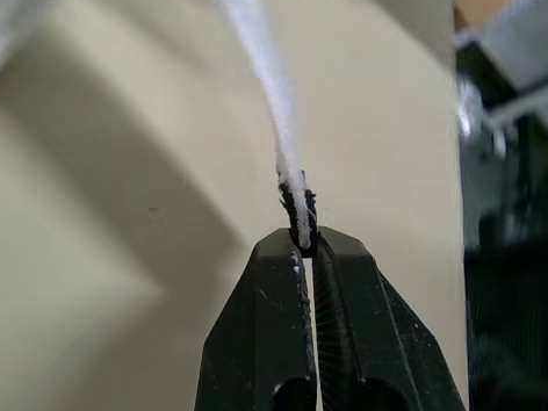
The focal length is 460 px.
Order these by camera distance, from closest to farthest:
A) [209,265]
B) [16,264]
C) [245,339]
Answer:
[245,339] → [16,264] → [209,265]

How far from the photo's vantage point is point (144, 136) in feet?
0.373

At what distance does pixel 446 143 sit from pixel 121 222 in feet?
0.549

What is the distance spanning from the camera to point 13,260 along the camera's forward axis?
0.284ft

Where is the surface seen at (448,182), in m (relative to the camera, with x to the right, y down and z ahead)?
(0.079, -0.010, 0.208)

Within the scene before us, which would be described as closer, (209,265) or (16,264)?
(16,264)

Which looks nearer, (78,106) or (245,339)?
(245,339)

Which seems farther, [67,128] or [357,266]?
[67,128]

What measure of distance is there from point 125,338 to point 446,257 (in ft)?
0.445

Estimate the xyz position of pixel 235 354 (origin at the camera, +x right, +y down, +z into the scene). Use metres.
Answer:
(-0.005, 0.021, 0.063)

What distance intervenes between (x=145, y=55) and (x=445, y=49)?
189 mm

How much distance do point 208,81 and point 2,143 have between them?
60mm

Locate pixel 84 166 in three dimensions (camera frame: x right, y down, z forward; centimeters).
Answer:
(-4.3, -0.9, 10.1)

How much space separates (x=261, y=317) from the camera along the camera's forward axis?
0.066 metres

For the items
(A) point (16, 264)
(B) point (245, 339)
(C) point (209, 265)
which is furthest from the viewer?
(C) point (209, 265)

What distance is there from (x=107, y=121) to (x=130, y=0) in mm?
39

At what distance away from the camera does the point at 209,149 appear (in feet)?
0.410

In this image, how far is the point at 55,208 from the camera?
94 mm

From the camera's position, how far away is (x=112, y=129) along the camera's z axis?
0.357ft

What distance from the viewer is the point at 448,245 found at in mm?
190

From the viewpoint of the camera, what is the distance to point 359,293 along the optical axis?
0.234 feet

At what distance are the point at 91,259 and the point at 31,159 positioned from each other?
24 mm

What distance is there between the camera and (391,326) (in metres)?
0.066
